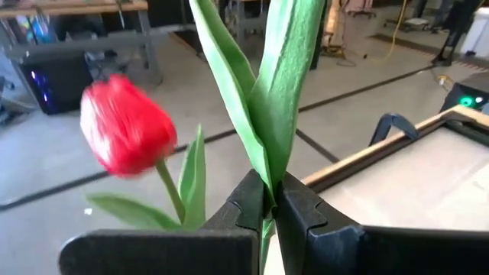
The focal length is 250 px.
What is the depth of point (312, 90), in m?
2.843
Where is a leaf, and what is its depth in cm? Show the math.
Position in the image: (269, 90)
Edges: (256, 83), (300, 93)
Size in the image = √((300 − 256)² + (93 − 83)²) = 45 px
Real size ≈ 1.6 cm
Distance from the camera = focal length × real size / size in the image = 250 × 1.6 / 45 = 8.9 cm
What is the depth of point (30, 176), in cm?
165.6
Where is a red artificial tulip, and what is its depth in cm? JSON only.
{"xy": [127, 127], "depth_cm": 10.2}
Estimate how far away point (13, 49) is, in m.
2.070
